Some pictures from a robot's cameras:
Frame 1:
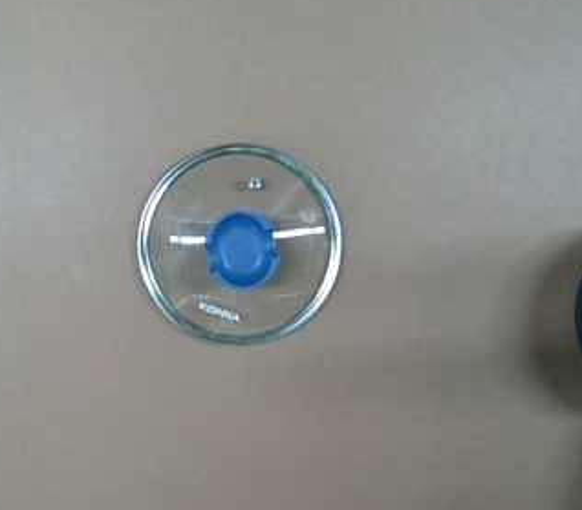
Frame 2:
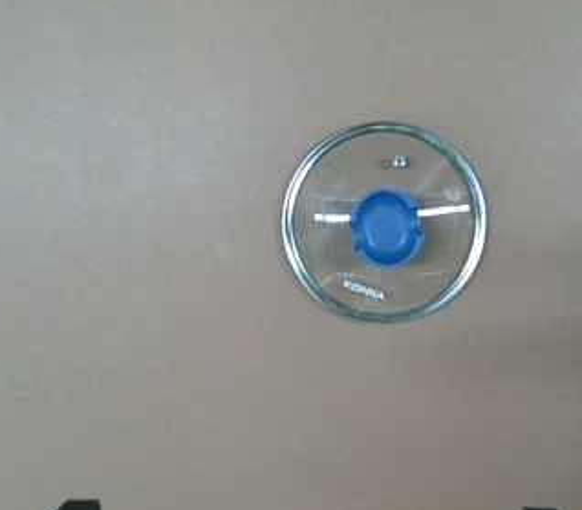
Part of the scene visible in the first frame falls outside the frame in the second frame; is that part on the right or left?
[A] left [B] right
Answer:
B
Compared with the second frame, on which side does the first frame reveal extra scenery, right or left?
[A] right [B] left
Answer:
A
